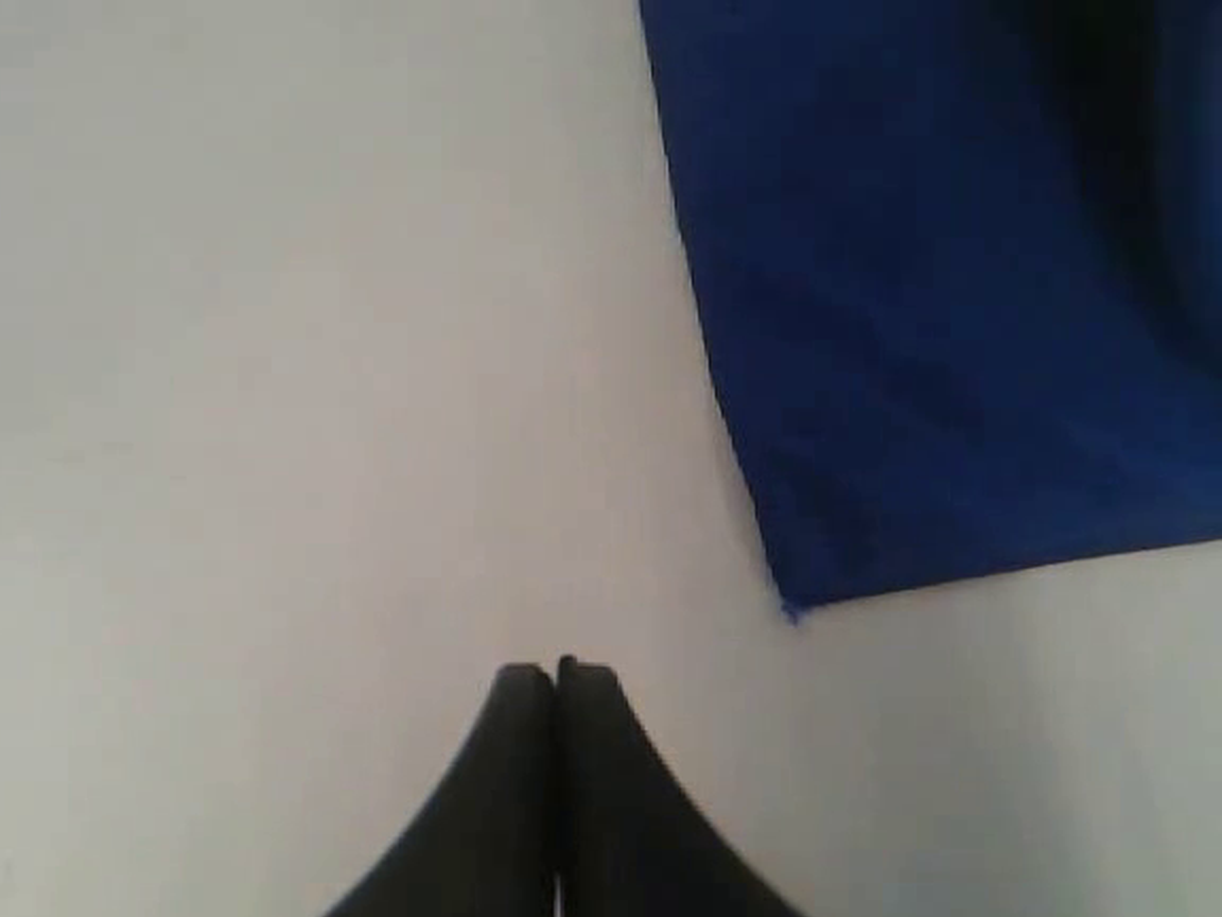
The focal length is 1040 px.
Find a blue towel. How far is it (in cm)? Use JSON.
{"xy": [955, 393], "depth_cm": 29.6}
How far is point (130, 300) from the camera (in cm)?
27.8
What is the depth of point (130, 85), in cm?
29.7
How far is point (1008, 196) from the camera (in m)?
0.316
